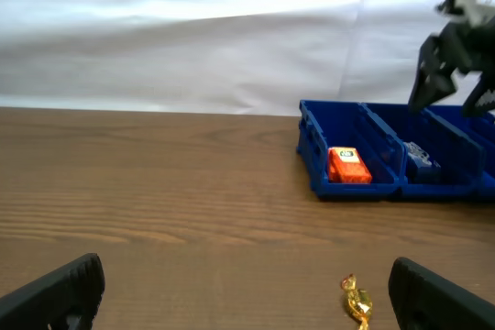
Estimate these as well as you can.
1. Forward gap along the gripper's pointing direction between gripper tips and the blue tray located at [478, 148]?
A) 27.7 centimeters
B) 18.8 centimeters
A
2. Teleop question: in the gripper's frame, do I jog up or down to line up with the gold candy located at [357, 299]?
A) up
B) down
B
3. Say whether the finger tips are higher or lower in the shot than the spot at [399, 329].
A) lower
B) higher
B
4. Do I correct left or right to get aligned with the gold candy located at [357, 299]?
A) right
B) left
A
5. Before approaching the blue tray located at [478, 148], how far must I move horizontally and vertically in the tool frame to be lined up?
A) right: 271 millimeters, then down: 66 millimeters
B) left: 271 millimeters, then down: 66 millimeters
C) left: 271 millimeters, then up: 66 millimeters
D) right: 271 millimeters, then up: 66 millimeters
A
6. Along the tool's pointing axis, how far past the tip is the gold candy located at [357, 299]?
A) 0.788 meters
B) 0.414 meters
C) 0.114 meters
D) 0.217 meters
C
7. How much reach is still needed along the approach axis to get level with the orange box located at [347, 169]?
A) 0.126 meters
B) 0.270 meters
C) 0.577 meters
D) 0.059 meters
B
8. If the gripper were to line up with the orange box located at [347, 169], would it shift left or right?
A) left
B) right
B
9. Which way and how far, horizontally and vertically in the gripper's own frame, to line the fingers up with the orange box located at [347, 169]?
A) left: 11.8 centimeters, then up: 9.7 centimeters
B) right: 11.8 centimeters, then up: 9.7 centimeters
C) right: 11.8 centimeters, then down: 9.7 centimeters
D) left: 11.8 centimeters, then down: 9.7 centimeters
C
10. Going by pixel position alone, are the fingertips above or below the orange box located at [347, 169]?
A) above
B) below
B
